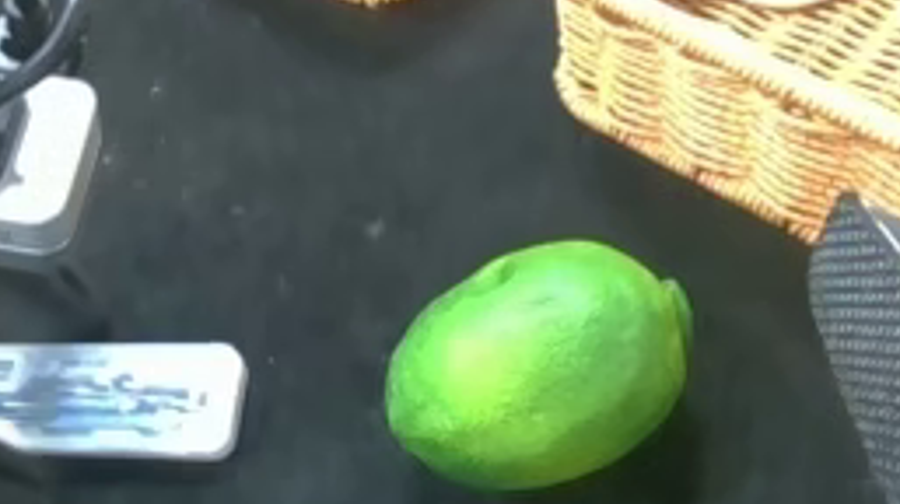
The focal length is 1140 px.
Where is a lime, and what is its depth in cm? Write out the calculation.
Position in the image: (537, 369)
Edge pixels: (413, 454), (673, 281)
Size in the image = √((673 - 413)² + (454 - 281)²) = 312 px
Real size ≈ 8.2 cm
Depth = focal length · real size / size in the image = 1140 · 8.2 / 312 = 30.0 cm
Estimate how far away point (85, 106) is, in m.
0.268
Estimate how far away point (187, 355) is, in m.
0.376
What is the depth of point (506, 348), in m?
0.290
